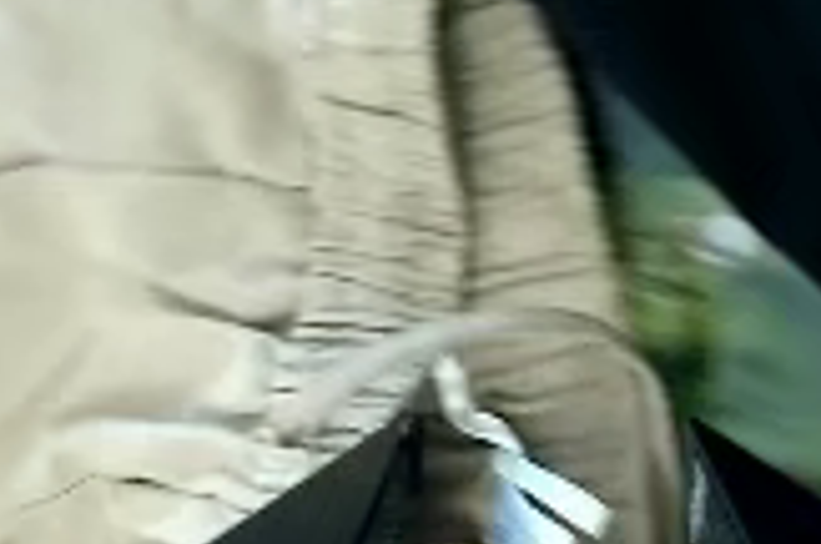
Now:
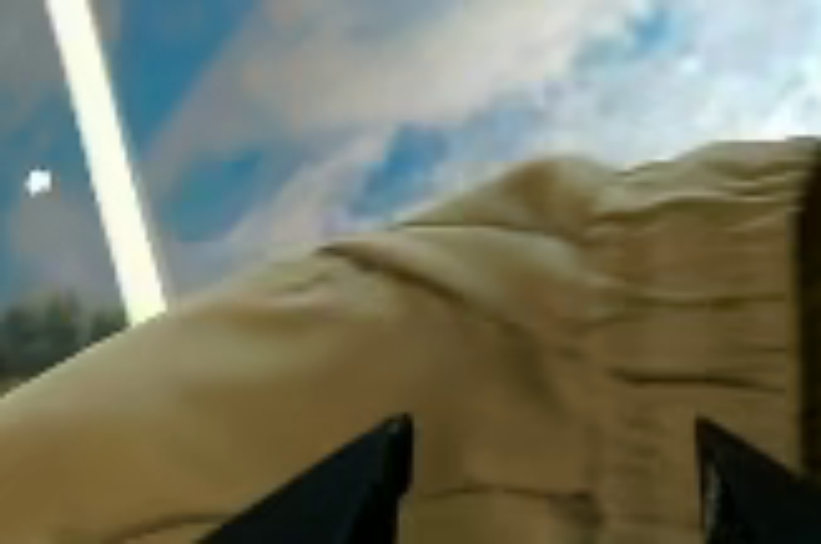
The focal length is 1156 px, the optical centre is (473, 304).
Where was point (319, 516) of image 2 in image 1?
on the gripper
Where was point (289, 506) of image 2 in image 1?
on the gripper
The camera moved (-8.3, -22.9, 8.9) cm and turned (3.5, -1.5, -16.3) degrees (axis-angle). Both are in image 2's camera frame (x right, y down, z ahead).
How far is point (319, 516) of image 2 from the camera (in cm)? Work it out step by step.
In image 1: it moves with the camera, so can't triangulate
Depth ≈ 13.7 cm
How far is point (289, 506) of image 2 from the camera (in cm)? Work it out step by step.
In image 1: it moves with the camera, so can't triangulate
Depth ≈ 13.8 cm
